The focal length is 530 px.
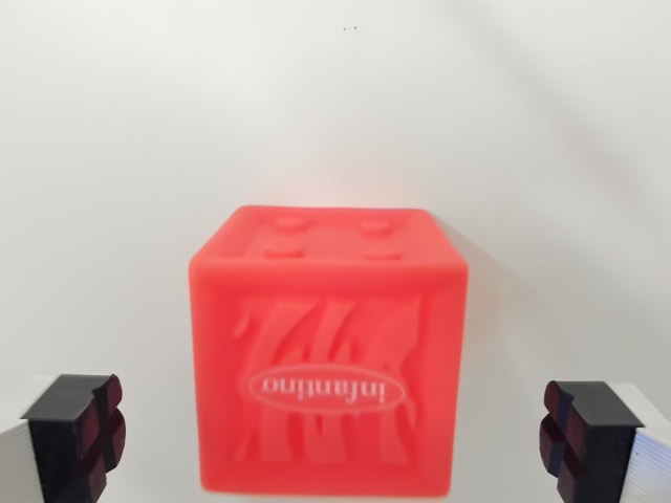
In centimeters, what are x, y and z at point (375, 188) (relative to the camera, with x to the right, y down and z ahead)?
(0.9, -1.8, 14.4)

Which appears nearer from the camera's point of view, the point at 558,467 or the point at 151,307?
the point at 558,467

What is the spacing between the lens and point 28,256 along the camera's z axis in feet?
0.486

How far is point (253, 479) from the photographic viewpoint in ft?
0.370

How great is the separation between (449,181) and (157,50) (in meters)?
0.082

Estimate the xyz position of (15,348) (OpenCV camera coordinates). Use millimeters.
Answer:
(-96, 28, 156)

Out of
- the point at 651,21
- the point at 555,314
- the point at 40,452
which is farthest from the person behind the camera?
the point at 555,314

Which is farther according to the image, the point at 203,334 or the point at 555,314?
the point at 555,314

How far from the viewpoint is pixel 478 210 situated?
0.147m

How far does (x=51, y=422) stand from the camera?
0.087m

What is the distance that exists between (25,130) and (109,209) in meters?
0.028

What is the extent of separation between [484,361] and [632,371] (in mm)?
45

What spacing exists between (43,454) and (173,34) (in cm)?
9.8

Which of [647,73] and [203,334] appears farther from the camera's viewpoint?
[647,73]

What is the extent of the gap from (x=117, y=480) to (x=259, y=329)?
0.102 m

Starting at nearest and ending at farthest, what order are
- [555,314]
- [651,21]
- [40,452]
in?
[40,452] → [651,21] → [555,314]

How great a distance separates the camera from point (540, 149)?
0.142m

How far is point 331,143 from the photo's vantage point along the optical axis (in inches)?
5.54

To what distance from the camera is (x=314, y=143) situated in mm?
141

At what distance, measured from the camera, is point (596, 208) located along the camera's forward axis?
0.147 meters

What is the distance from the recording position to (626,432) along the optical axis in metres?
0.089

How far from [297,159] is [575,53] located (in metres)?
0.076

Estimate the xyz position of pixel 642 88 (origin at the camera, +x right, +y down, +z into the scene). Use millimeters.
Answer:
(77, -42, 138)
